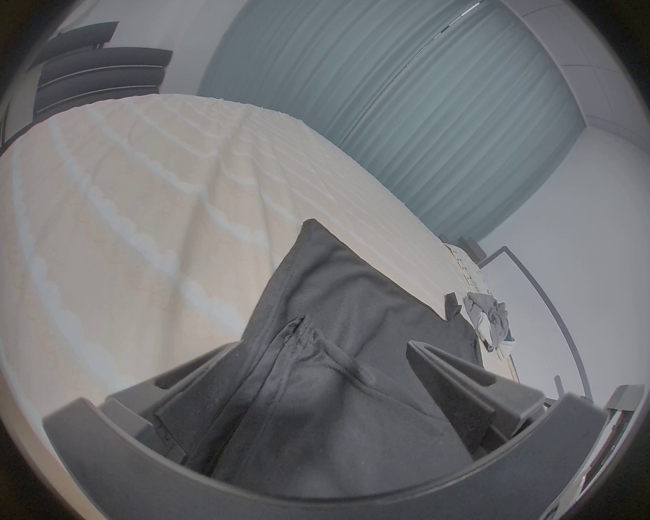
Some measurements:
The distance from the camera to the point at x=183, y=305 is 0.094 metres.
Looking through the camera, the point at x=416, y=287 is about 0.345 metres away.
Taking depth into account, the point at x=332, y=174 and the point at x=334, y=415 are 0.517 metres apart.
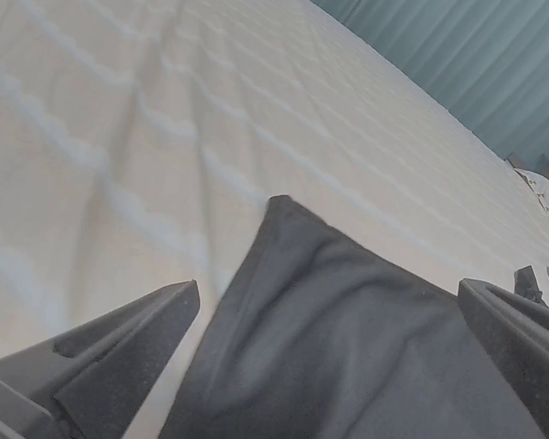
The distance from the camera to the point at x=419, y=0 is 0.985 metres.
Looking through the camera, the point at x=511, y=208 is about 0.642 metres away.
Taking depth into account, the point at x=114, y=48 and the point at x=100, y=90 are 0.071 metres apart.
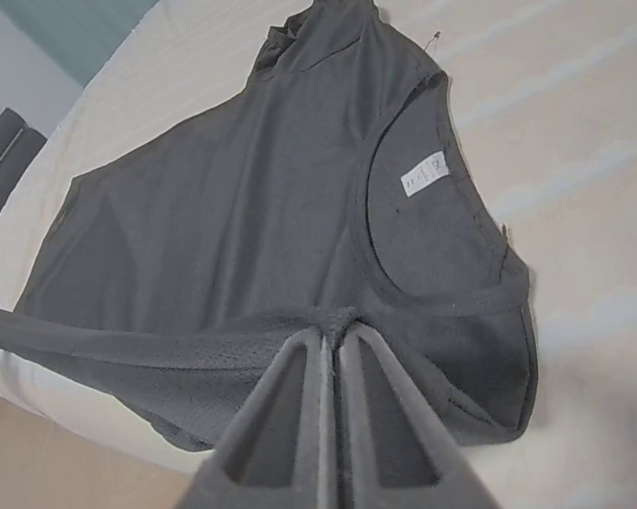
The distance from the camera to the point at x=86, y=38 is 2.012 metres.
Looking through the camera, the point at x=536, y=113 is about 0.225 metres away.
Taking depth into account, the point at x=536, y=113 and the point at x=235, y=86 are 0.377 metres apart.
